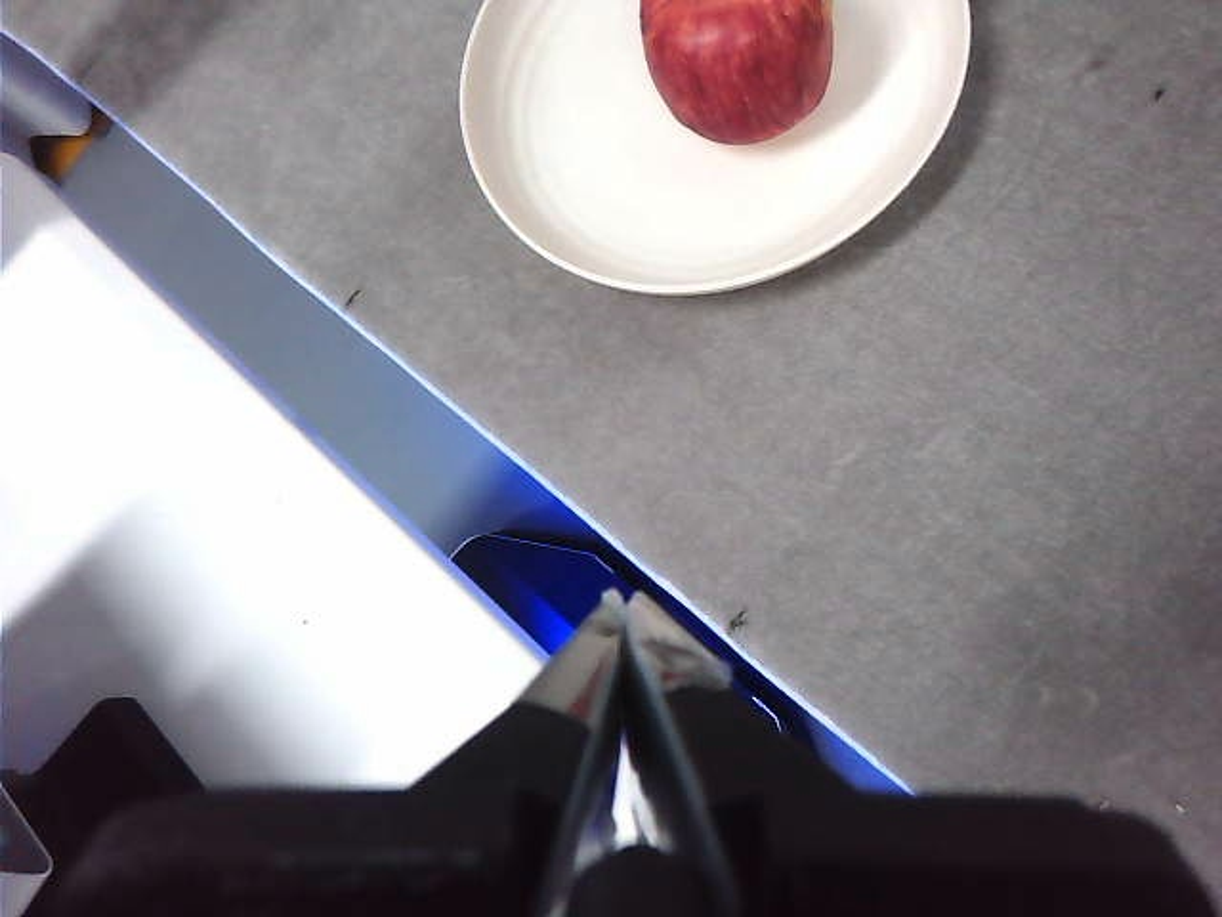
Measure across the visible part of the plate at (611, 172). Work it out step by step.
Physical size ≈ 18.5 cm
Edges: (466, 148), (934, 148)
Size in pixels = 934 - 466 = 468 px
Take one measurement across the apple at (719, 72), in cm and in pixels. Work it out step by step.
Physical size ≈ 6.5 cm
Edges: (650, 72), (829, 72)
Size in pixels = 829 - 650 = 179 px
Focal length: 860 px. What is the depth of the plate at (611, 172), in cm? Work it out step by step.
Depth = focal length × physical size / size in pixels = 860 × 18.5 / 468 = 34.0 cm
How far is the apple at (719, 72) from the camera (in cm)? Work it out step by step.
Depth = focal length × physical size / size in pixels = 860 × 6.5 / 179 = 31.2 cm
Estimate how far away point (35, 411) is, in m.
0.412
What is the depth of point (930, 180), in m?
0.332
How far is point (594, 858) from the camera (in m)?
0.076
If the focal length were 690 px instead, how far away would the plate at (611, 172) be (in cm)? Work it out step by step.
Depth = focal length × physical size / size in pixels = 690 × 18.5 / 468 = 27.3 cm
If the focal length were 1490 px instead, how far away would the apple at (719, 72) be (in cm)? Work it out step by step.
Depth = focal length × physical size / size in pixels = 1490 × 6.5 / 179 = 54.1 cm
